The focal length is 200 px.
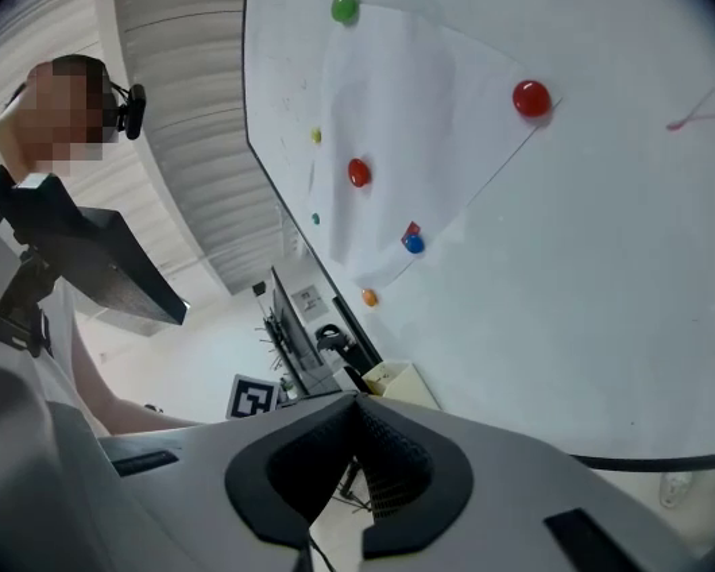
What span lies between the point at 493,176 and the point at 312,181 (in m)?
0.266

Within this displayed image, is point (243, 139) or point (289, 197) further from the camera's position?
point (243, 139)

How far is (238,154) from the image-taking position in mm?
1598

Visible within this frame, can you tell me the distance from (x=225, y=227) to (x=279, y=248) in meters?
1.255

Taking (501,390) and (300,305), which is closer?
(501,390)

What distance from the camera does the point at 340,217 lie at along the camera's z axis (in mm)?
274

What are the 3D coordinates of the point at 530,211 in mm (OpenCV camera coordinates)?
(102, -44, 95)

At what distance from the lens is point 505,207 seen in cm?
10.7

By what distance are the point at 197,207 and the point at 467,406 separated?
8.600ft

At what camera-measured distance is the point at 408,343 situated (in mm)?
286

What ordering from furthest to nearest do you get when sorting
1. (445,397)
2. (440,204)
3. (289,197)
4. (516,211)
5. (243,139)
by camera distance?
1. (243,139)
2. (289,197)
3. (445,397)
4. (440,204)
5. (516,211)

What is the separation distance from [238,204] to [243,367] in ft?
8.395

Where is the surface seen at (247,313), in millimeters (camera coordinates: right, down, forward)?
(-1983, 497, 3392)

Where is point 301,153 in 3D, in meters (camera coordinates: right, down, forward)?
(-0.088, -0.211, 0.284)

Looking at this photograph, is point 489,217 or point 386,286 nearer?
point 489,217

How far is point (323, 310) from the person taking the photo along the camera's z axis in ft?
12.150

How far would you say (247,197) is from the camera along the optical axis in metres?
2.133

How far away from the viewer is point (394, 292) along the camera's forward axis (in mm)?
254

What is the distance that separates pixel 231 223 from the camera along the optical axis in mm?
2305

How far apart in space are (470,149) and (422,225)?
7.4 centimetres

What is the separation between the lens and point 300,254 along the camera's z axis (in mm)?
3886

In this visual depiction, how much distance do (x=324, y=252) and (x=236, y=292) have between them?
3799 millimetres

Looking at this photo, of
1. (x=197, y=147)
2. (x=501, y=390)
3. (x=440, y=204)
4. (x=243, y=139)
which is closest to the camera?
(x=440, y=204)
